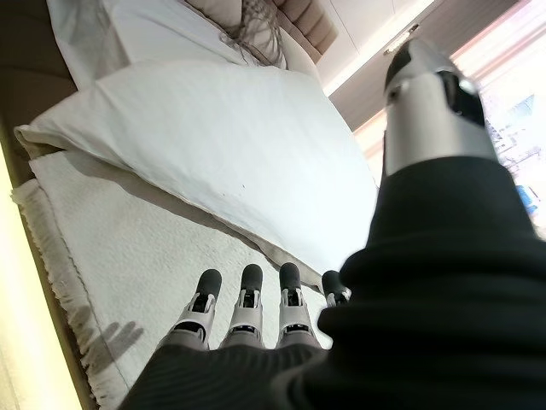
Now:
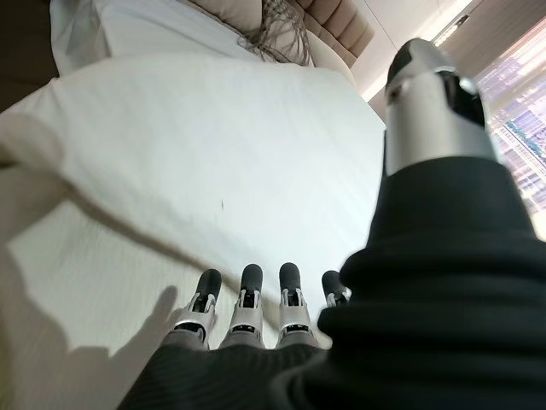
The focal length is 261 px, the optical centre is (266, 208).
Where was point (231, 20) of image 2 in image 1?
[214, 16]
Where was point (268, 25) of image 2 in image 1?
[247, 22]
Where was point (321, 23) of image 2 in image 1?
[292, 20]
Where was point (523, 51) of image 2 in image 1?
[461, 60]
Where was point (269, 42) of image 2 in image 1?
[247, 39]
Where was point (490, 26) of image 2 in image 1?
[435, 35]
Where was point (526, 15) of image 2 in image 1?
[466, 28]
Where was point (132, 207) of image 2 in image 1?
[179, 187]
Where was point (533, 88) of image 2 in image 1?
hidden
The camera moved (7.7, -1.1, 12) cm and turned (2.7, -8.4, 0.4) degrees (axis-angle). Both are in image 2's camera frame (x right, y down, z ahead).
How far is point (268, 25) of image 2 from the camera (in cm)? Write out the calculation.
Same point in image 1: (247, 22)
Lens distortion: small
Corrected for the turn = (247, 22) rotated by (-2.7, 8.4, -0.4) degrees = (284, 40)
Disparity in x = 284 - 268 = 16 px
Pixels from centre = 284 - 266 = 18 px
Depth = (focal length * move right - pixels from centre * move ahead) / disparity = (261 * 7.7 - 18 * 12) / 16 = (2009.7 - 216) / 16 = 1793.7 / 16 = 112.1 cm
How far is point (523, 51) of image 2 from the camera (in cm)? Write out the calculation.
Same point in image 1: (461, 60)
Lens distortion: small
Corrected for the turn = (461, 60) rotated by (-2.7, 8.4, -0.4) degrees = (520, 56)
Disparity in y = 56 - 51 = 5 px, too small to triangulate
Depth: about 210.6 cm
